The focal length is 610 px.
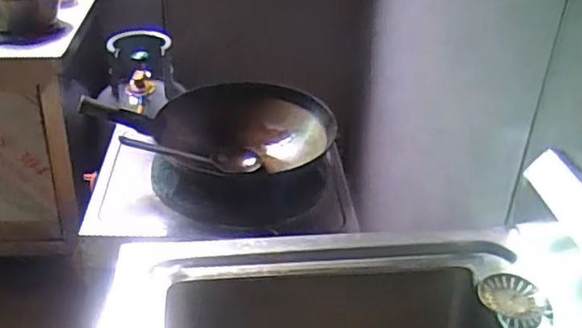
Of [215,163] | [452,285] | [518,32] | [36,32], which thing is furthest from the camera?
[36,32]

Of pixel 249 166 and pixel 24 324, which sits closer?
pixel 249 166

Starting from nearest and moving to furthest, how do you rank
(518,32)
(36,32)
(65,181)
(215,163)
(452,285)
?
1. (452,285)
2. (518,32)
3. (215,163)
4. (36,32)
5. (65,181)

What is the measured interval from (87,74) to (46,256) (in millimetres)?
522

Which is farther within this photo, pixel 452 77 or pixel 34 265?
pixel 34 265

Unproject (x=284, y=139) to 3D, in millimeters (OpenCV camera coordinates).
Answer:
(-15, -51, 1277)

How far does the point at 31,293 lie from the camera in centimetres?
163.7

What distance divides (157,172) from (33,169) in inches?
19.53

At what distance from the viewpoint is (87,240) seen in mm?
1094

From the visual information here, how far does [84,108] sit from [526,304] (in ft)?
2.712

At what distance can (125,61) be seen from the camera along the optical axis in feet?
5.364

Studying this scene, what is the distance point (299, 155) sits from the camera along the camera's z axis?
1.244 m

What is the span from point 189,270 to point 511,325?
0.404m

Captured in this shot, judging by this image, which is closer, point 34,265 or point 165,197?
point 165,197

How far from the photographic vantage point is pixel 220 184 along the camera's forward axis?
3.846ft

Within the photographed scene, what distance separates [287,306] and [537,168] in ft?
1.319

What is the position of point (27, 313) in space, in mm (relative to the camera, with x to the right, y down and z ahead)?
(-718, 409, 1633)

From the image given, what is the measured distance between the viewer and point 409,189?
1.607m

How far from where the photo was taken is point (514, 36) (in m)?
1.108

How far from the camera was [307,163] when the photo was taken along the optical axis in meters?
1.182

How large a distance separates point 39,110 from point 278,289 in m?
0.788

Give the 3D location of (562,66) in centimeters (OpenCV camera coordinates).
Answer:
(41.1, -15.0, 97.8)

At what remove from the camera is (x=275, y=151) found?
1256 mm
